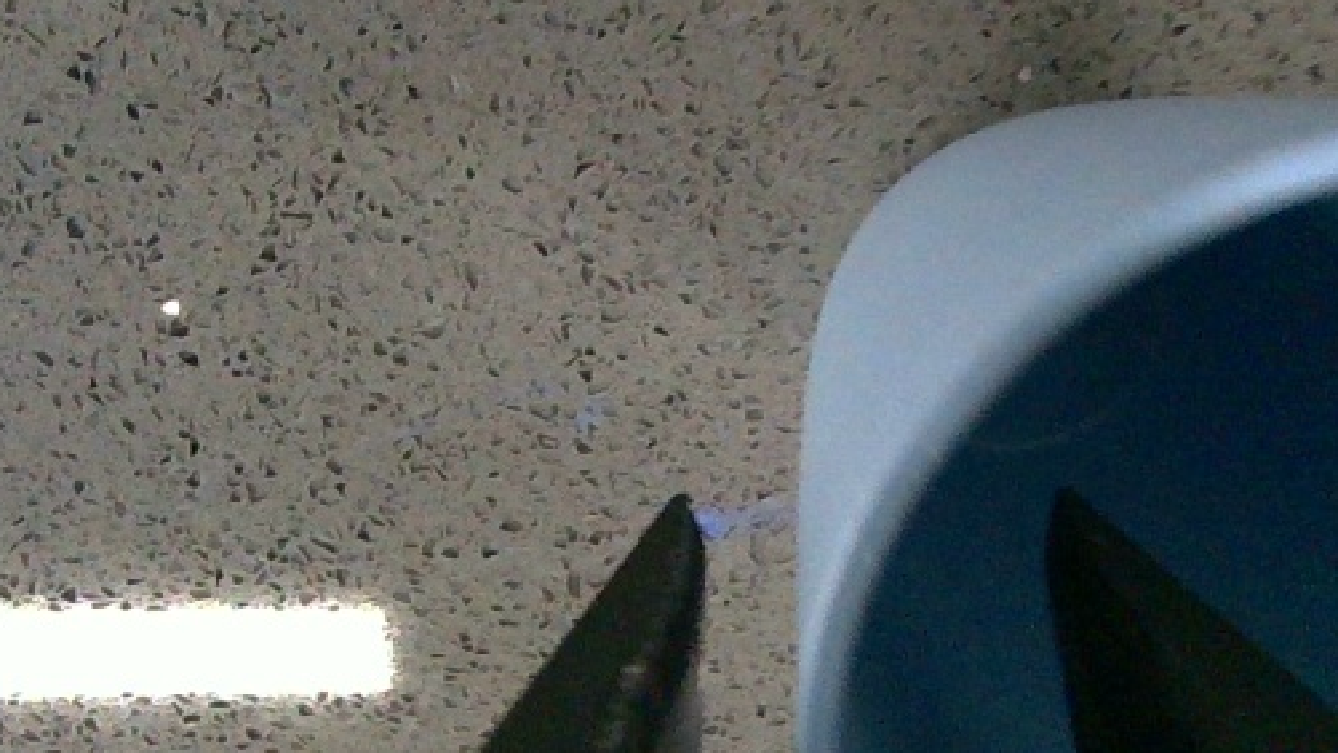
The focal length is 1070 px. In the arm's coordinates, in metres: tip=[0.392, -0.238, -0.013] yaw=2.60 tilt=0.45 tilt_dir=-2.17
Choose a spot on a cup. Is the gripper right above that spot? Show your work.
Cup: at (1139, 260)
Going straight down, the gripper lands at: (848, 528)
Gap right in the image: about 0.013 m
Gap up in the image: about 0.027 m
Image right, in the arm's axes = (cos(yaw), sin(yaw)) = (cos(2.60), sin(2.60)) = (-0.857, 0.516)
Image up, in the arm's axes = (-sin(yaw), cos(yaw)) = (-0.516, -0.857)
Move = gap right * image right + gap up * image up = 0.013 * (-0.857, 0.516) + 0.027 * (-0.516, -0.857) = (-0.025, -0.016) m
New position = tip + move = (0.392, -0.238) + (-0.025, -0.016) = (0.367, -0.254) m
Distance to move = sqrt((-0.025)^2 + (-0.016)^2) = 0.030 m
Lined up (within 0.02 m)? 0.030 >= 0.02, so no
